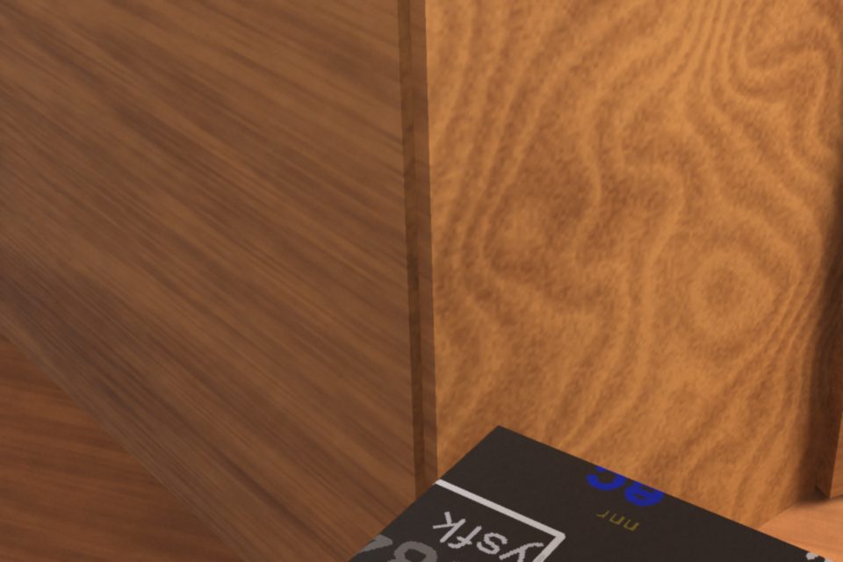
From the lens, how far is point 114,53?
0.455 m

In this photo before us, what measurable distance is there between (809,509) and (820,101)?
16.3 centimetres

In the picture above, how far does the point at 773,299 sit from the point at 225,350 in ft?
0.565

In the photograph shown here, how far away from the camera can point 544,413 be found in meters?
0.418

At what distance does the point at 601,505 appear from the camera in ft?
0.845

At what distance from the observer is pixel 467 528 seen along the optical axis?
0.832 feet

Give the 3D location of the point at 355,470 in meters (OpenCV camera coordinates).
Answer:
(-0.019, 0.054, 0.427)

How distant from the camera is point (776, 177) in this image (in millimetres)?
445

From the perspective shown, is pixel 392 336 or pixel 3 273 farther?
pixel 3 273

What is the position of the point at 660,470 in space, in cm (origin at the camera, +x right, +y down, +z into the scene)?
(7.5, 5.9, 46.9)

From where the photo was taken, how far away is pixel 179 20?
0.415m

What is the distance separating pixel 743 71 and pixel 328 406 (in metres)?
0.148

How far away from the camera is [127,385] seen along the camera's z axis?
547mm

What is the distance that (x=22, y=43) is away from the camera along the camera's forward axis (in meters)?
0.510

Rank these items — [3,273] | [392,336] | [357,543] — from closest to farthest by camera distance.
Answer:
1. [392,336]
2. [357,543]
3. [3,273]

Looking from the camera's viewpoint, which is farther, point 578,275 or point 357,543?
point 357,543

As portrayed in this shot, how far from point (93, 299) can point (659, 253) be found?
0.222 meters

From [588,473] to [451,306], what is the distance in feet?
0.378

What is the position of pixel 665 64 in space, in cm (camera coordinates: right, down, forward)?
(6.3, -5.6, 39.0)

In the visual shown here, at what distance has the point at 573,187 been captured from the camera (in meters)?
0.387

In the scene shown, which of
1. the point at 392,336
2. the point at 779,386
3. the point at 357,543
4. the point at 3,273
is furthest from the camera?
the point at 3,273

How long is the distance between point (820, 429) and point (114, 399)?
25.8cm

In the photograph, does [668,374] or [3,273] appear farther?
[3,273]
